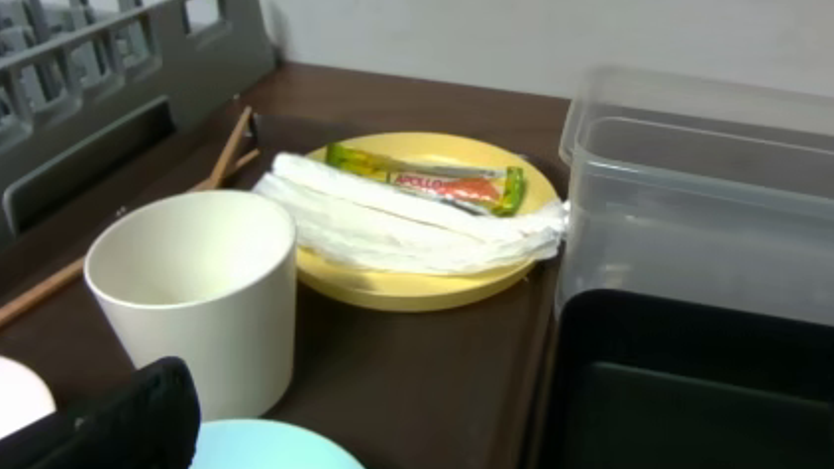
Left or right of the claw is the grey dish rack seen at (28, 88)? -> left
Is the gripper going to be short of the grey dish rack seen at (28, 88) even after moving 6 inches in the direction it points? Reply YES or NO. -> YES
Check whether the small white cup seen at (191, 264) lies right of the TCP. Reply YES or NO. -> NO
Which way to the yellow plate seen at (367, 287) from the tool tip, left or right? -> left
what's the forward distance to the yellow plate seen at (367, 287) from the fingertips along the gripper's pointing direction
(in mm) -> 230 millimeters
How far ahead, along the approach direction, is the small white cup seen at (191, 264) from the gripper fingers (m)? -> 0.173 meters
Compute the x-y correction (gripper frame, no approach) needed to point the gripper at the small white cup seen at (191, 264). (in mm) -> 142 millimeters left, then 81 millimeters down
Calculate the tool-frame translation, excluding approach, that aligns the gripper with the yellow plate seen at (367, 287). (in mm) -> 79 millimeters left, then 131 millimeters down
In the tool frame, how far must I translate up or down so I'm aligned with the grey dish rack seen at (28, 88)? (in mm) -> 38 millimeters down
